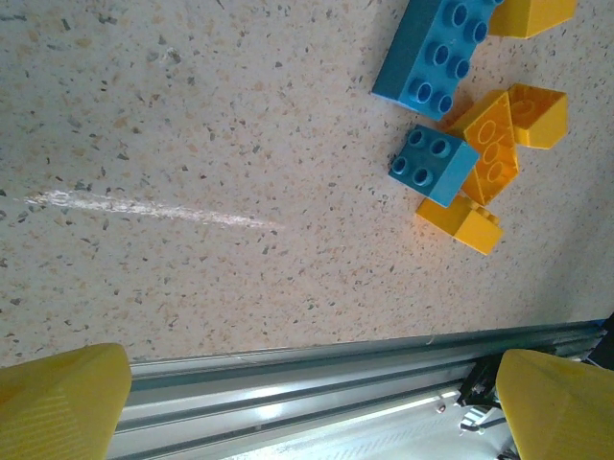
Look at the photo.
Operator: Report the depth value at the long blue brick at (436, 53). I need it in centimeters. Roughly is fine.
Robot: 16 cm.
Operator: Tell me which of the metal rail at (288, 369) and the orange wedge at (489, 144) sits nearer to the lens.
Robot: The orange wedge.
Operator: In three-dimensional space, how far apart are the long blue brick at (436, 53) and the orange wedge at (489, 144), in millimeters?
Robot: 69 mm.
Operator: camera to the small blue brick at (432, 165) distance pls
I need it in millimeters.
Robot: 186 mm.
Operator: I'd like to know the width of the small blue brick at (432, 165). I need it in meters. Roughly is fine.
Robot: 0.04 m.
